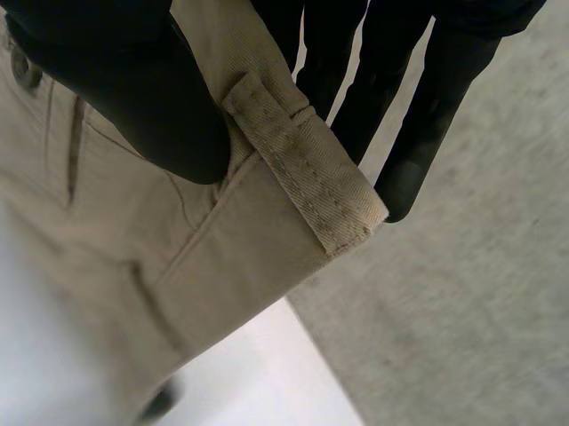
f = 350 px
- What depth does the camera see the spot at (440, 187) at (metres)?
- The camera is 0.602 m from the spot at (440, 187).
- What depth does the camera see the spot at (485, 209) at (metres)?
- The camera is 0.572 m from the spot at (485, 209).
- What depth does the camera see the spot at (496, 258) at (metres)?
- The camera is 0.567 m from the spot at (496, 258).
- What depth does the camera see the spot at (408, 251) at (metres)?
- The camera is 0.627 m from the spot at (408, 251).
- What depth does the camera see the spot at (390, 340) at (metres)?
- The camera is 0.643 m from the spot at (390, 340).
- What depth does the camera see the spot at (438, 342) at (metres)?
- The camera is 0.607 m from the spot at (438, 342).
